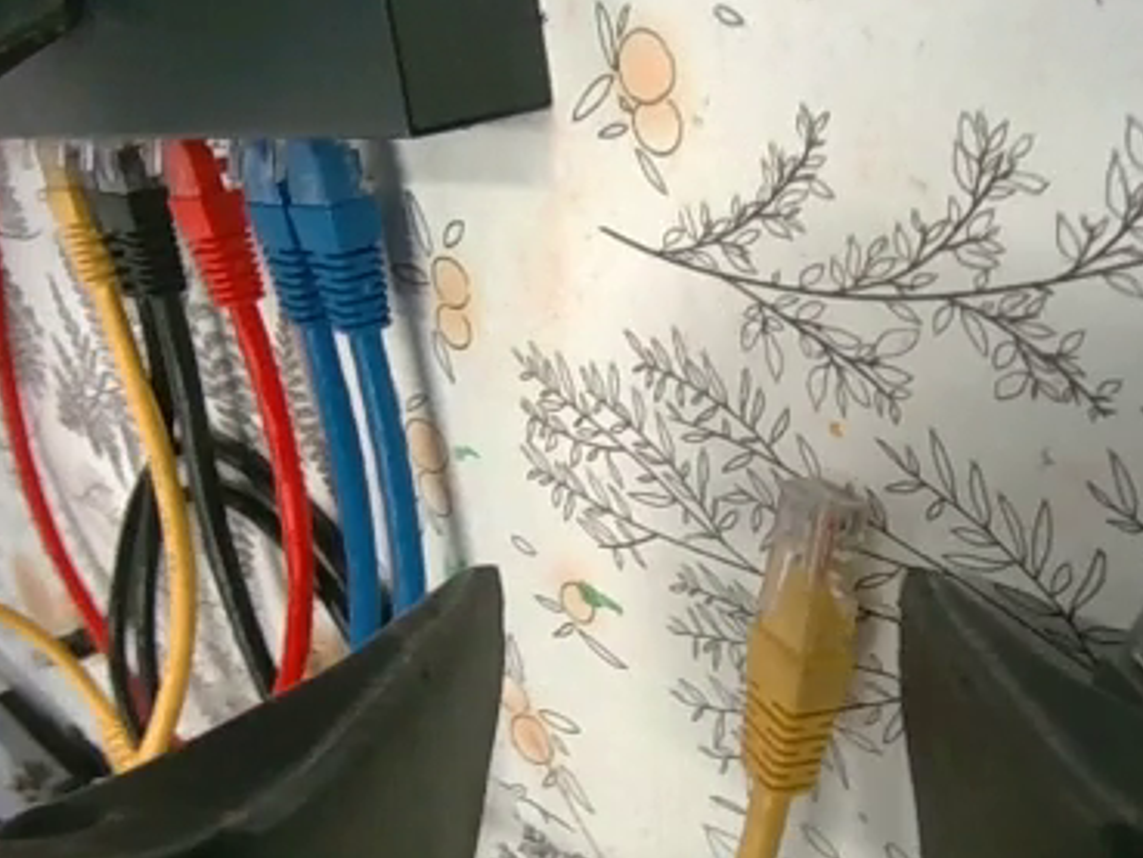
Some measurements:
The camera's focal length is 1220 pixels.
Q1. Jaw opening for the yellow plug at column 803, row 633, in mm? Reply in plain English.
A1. The real width of the yellow plug at column 803, row 633 is roughly 13 millimeters.

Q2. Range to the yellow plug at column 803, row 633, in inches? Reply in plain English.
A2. From the viewpoint of this photo, the yellow plug at column 803, row 633 is 6.3 inches away.

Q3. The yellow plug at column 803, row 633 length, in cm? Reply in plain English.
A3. Lengthwise, the yellow plug at column 803, row 633 comes in at around 4.4 centimeters.

